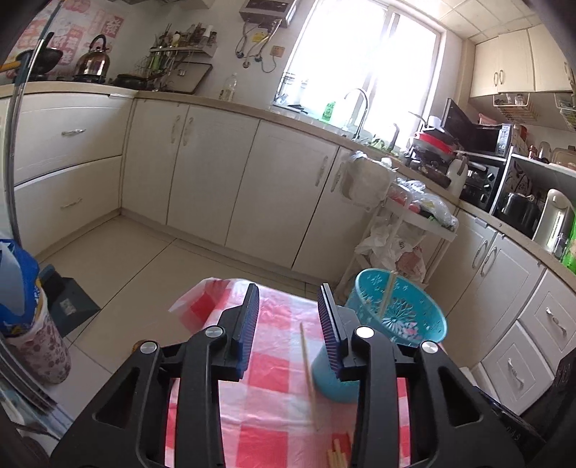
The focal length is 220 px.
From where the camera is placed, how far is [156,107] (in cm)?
85.5

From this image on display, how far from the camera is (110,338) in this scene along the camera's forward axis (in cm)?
50.6

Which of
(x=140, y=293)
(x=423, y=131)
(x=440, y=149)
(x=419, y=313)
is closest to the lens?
(x=419, y=313)

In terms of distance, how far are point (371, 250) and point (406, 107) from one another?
1.251m

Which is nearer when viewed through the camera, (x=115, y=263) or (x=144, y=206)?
(x=115, y=263)

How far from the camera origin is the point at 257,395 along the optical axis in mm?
213

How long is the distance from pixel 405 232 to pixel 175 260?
1.063 metres

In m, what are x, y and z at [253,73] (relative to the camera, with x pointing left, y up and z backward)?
(0.223, 1.090, -1.212)

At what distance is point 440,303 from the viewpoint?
0.876 meters

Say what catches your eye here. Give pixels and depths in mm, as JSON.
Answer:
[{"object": "single chopstick", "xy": [309, 374], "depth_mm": 265}]

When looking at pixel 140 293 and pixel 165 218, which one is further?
pixel 165 218

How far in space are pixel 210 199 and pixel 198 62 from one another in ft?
3.599

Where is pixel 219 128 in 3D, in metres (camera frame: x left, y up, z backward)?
(0.305, 0.484, -0.902)

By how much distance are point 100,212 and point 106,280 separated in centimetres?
47.4

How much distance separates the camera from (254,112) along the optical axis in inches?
34.22

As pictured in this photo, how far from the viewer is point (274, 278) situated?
1176mm

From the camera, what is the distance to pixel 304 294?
1.133 m

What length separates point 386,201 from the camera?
831mm
